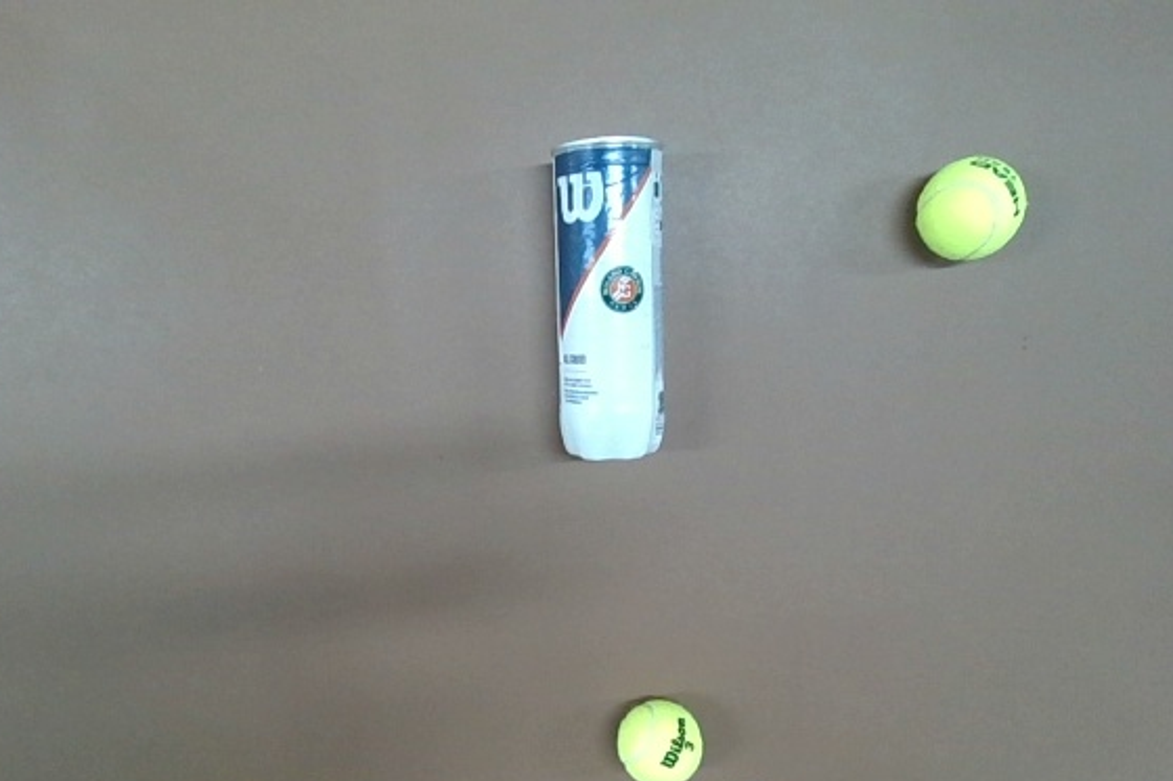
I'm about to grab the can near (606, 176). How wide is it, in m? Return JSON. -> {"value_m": 0.070}
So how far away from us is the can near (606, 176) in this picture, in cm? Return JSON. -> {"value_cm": 51.7}
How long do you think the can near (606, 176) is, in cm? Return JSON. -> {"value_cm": 20.7}
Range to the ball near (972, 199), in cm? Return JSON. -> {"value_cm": 52.0}
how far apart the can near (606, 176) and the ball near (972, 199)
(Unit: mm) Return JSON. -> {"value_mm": 238}
